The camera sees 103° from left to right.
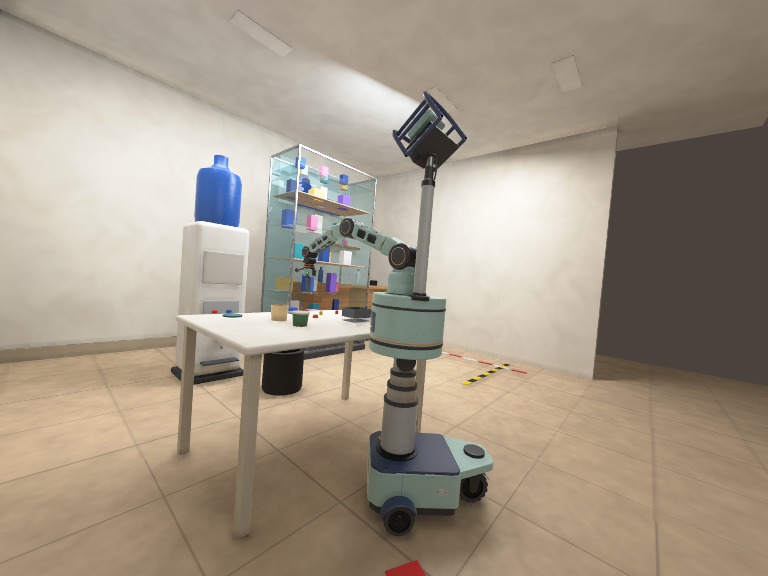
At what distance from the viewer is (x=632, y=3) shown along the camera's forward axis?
2123 mm

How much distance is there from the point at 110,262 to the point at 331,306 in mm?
2514

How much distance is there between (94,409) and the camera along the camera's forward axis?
80.96 inches

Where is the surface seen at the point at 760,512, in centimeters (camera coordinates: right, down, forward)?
(192.4, 114.7, 154.6)

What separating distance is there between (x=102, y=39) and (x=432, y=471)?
4.558 metres

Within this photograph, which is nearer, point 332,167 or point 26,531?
point 26,531

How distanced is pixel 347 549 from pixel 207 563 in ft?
1.601

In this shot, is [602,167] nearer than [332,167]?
Yes

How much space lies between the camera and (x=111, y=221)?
325.5 centimetres

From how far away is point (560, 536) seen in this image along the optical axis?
129.4cm

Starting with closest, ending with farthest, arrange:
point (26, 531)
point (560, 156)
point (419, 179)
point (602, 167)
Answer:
point (26, 531) → point (602, 167) → point (560, 156) → point (419, 179)

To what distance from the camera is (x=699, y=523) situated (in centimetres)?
143.5

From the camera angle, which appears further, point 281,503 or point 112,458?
point 112,458

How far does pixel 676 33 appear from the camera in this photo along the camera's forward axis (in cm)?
233.3

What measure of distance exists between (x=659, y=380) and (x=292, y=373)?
15.110 feet

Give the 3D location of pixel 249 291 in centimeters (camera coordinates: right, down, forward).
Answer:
(-197.3, 5.1, 444.0)

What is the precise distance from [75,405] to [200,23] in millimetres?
3173

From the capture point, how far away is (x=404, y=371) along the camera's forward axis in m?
1.376

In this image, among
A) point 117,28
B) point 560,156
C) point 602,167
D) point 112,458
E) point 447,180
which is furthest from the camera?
point 447,180

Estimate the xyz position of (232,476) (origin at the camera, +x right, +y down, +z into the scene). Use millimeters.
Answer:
(-754, 938, 1505)

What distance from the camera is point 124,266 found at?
11.039 ft

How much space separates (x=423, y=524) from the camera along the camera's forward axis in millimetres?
1301

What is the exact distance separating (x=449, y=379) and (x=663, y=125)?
3904 mm
